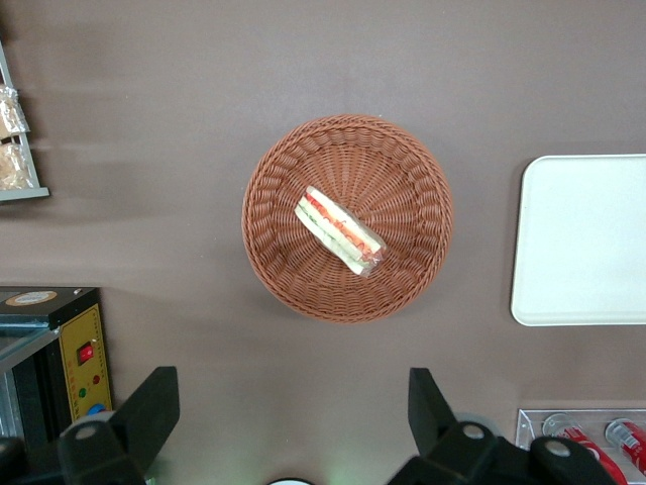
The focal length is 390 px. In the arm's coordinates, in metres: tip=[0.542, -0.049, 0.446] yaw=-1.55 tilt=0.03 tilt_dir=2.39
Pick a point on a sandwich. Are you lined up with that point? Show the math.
Sandwich: at (341, 231)
Going straight down, the gripper lands at: (321, 235)
Offset right in the picture ~ 0.026 m
Offset up in the picture ~ 0.006 m
Picture right, in the arm's axes = (cos(yaw), sin(yaw)) = (cos(-1.55), sin(-1.55)) = (0.021, -1.000)
Picture up, in the arm's axes = (-sin(yaw), cos(yaw)) = (1.000, 0.021)
Move = offset right * picture right + offset up * picture up = 0.026 * (0.021, -1.000) + 0.006 * (1.000, 0.021) = (0.007, -0.026) m
Goal = tip + move = (0.542, -0.049) + (0.007, -0.026) = (0.549, -0.075) m
Distance to move = sqrt(0.007**2 + (-0.026)**2) = 0.027 m
Lined up (within 0.02 m)? 0.027 >= 0.02, so no
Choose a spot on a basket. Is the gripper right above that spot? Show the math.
Basket: at (293, 278)
Going straight down, the gripper lands at: (321, 235)
Offset right in the picture ~ -0.047 m
Offset up in the picture ~ -0.076 m
Picture right, in the arm's axes = (cos(yaw), sin(yaw)) = (cos(-1.55), sin(-1.55)) = (0.021, -1.000)
Picture up, in the arm's axes = (-sin(yaw), cos(yaw)) = (1.000, 0.021)
Move = offset right * picture right + offset up * picture up = -0.047 * (0.021, -1.000) + (-0.076) * (1.000, 0.021) = (-0.077, 0.045) m
Goal = tip + move = (0.542, -0.049) + (-0.077, 0.045) = (0.465, -0.004) m
Distance to move = sqrt((-0.077)**2 + 0.045**2) = 0.089 m
Lined up (within 0.02 m)? 0.089 >= 0.02, so no
